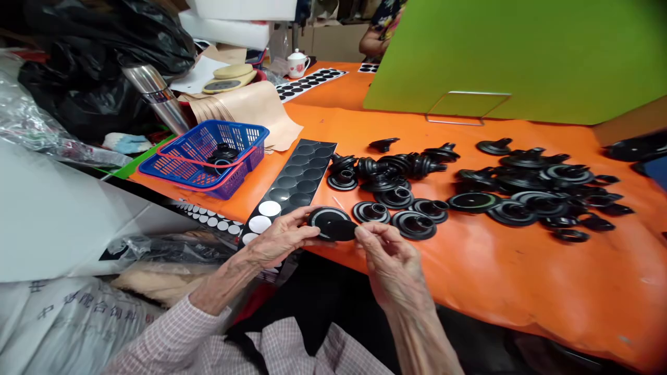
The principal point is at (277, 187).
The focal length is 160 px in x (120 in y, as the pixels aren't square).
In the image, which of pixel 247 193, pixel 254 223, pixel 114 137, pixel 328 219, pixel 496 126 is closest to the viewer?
pixel 328 219

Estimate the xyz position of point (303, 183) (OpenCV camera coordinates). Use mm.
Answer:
(59, -12, 369)

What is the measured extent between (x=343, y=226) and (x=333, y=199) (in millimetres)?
106

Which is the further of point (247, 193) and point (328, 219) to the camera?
point (247, 193)

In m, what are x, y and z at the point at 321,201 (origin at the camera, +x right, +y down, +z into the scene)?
(0.091, 0.039, 0.337)

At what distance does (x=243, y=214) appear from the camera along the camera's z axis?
33.0 centimetres

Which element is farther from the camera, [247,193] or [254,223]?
[247,193]

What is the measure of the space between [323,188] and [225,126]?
0.31 m

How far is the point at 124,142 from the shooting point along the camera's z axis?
1.373 feet

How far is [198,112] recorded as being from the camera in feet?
1.28

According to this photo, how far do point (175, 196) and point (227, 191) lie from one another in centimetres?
15.5

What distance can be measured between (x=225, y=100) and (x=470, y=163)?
24.96 inches

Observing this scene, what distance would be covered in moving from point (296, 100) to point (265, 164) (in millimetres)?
425

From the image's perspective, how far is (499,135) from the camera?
0.43 m

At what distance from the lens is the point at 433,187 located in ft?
1.15

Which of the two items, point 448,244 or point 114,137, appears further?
point 114,137

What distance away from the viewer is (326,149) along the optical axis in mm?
420

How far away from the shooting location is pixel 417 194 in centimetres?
33.9

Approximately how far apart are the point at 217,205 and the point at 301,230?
21.1cm

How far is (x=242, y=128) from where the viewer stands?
1.252ft

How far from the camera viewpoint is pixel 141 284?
2.087 feet

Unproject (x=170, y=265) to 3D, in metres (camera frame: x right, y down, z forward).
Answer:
(-0.420, 0.407, 0.637)

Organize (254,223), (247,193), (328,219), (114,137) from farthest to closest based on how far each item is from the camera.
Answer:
(114,137), (247,193), (254,223), (328,219)
